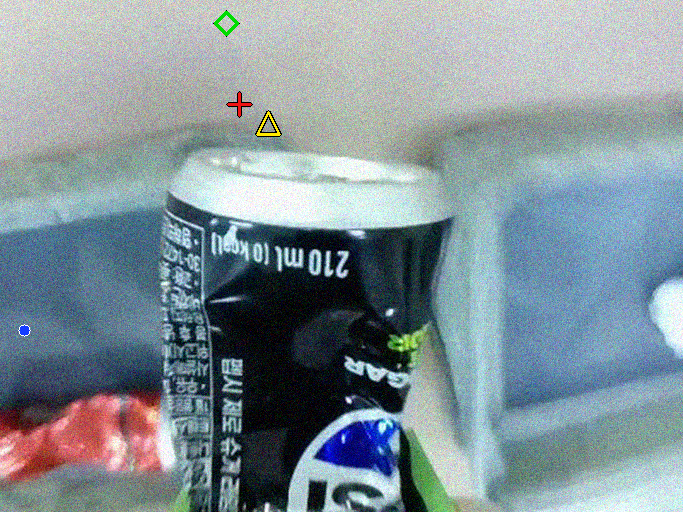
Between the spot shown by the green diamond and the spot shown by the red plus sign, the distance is 43mm.
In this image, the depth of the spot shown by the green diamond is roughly 292mm.
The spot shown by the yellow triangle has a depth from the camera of 313mm.
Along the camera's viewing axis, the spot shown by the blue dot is 345mm out.
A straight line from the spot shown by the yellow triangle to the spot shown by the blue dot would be 196mm long.
